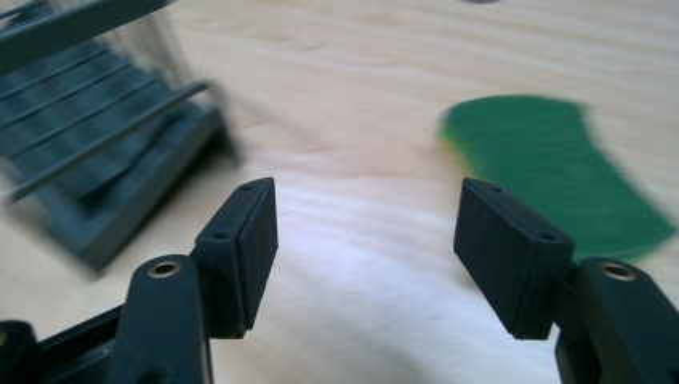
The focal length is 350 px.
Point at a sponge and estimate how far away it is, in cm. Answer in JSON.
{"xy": [553, 160], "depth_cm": 16.1}
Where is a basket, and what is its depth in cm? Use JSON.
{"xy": [103, 144], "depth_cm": 14.6}
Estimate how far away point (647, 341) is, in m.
0.05
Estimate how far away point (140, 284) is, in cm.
6.2
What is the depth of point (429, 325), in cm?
14.5
